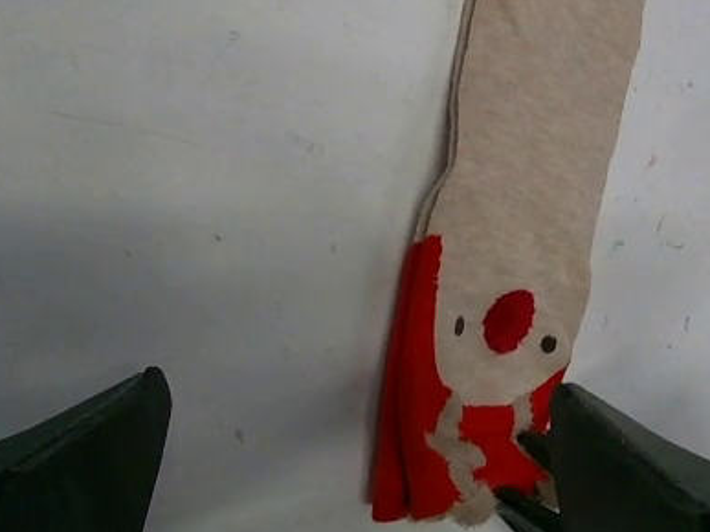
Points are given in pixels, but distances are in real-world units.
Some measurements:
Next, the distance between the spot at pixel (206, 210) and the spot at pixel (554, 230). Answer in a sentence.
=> It comes to 12.6 cm.
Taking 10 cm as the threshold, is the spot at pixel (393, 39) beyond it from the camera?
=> Yes
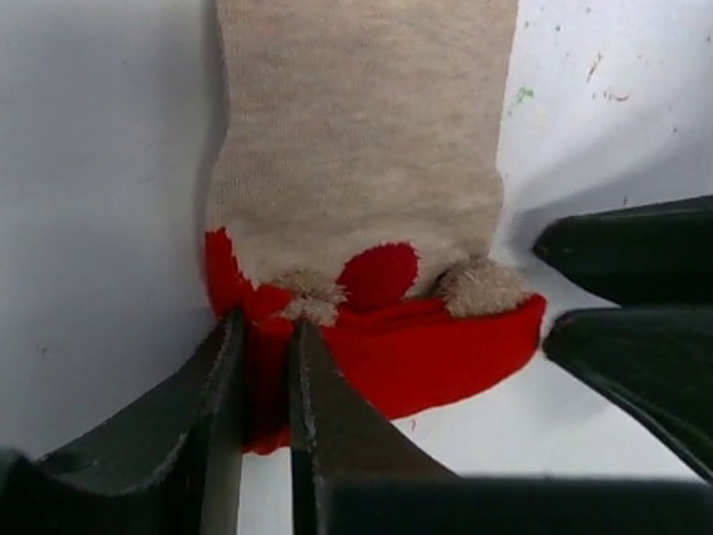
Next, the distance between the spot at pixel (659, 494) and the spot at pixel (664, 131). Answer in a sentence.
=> It comes to 23.2 cm.
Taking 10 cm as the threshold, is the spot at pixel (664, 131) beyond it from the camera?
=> Yes
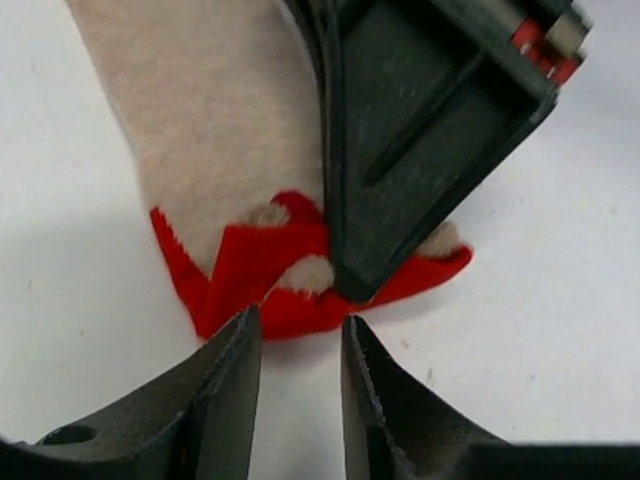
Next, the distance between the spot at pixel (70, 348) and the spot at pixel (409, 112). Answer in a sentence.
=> It comes to 11.8 cm.
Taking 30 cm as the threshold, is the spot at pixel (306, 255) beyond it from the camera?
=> No
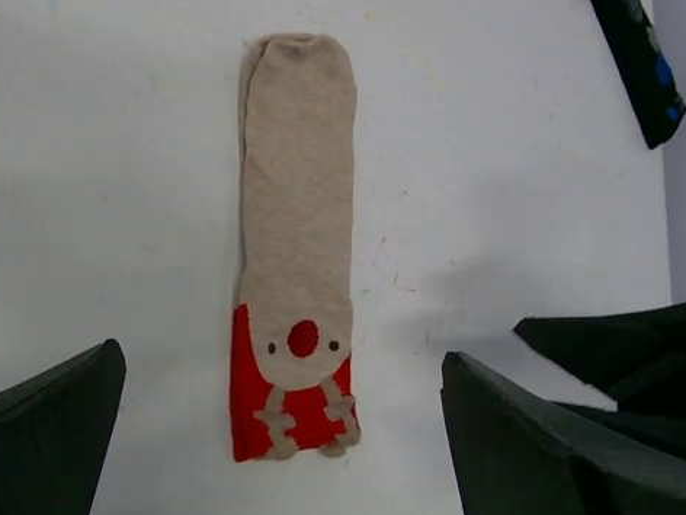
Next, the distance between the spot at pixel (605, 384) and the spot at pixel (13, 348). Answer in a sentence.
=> It comes to 30.3 cm.
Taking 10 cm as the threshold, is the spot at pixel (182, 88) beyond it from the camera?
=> Yes
